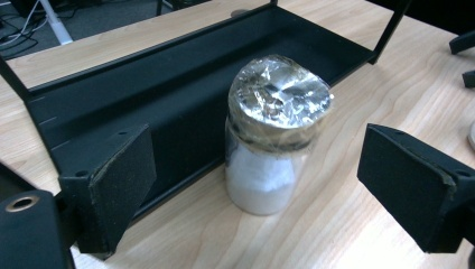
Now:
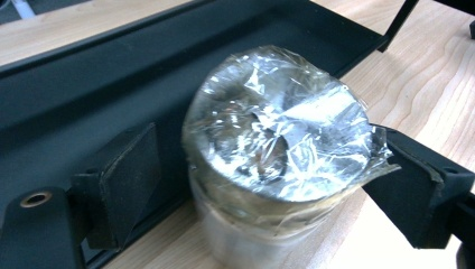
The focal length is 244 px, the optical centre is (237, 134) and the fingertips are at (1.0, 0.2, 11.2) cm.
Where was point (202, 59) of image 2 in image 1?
[225, 68]
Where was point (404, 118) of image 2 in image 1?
[387, 115]
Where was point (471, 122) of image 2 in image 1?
[442, 120]
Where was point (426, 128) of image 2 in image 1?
[404, 123]
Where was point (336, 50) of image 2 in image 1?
[332, 62]
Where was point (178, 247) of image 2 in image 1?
[209, 198]
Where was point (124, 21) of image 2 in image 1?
[163, 39]
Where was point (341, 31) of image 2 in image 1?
[337, 47]
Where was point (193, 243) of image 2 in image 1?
[220, 196]
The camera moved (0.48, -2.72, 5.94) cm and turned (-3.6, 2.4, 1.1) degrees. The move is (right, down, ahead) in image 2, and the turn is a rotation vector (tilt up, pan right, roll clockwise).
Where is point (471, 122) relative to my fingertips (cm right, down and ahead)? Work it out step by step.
Same point in image 1: (442, 120)
Lens distortion: small
Without the rotation = (442, 120) rotated by (3.6, -2.4, -1.1) degrees = (426, 102)
Parallax in x = 426 − 471 = -45 px
Pixels from centre = 426 − 237 = 189 px
Depth = (focal length × move right − pixels from centre × move ahead) ÷ parallax = (244 × 0.48 − 189 × 5.94) ÷ (-45) = (117.12 − 1122.66) ÷ (-45) = -1005.54 ÷ (-45) = 22.3 cm
Right of the camera = (x − centre x) × depth ÷ focal length = (471 − 237) × 22.3 ÷ 244 = 21.4 cm
Down from the camera = (y − centre y) × depth ÷ focal length = (122 − 134) × 22.3 ÷ 244 = -1.1 cm
From the fingertips = (right, down, depth) − fingertips = (21.4, -1.1, 22.3) − (1.0, 0.2, 11.2) = (20.4, -1.3, 11.1) cm
If I closed now, would that point be between the fingertips? no
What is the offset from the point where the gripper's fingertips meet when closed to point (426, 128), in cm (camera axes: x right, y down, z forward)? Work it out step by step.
Same point in image 1: (404, 123)
Lens distortion: small
Without the rotation = (404, 123) rotated by (3.6, -2.4, -1.1) degrees = (390, 105)
Parallax in x = 390 − 426 = -36 px
Pixels from centre = 390 − 237 = 153 px
Depth = (focal length × move right − pixels from centre × move ahead) ÷ parallax = (244 × 0.48 − 153 × 5.94) ÷ (-36) = (117.12 − 908.82) ÷ (-36) = -791.7 ÷ (-36) = 22.0 cm
Right of the camera ≈ 17.2 cm
Down from the camera ≈ -0.6 cm
From the fingertips = (right, down, depth) − fingertips = (17.2, -0.6, 22.0) − (1.0, 0.2, 11.2) = (16.2, -0.8, 10.8) cm
If I closed now, would that point be between the fingertips? no
